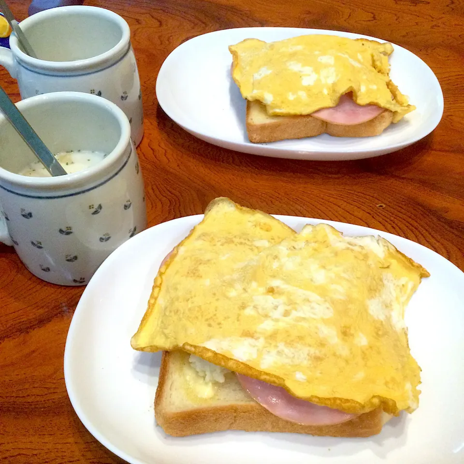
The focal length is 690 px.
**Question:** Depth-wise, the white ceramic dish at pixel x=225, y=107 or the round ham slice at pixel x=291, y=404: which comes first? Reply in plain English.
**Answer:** The round ham slice sits closer.

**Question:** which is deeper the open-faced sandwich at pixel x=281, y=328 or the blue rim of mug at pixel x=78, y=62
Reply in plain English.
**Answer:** That would be the blue rim of mug.

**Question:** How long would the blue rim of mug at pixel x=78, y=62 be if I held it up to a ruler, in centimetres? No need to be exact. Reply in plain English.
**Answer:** Probably 8 centimeters.

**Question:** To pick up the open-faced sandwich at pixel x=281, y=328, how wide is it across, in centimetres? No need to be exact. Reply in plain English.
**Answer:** My estimate is 14 centimeters.

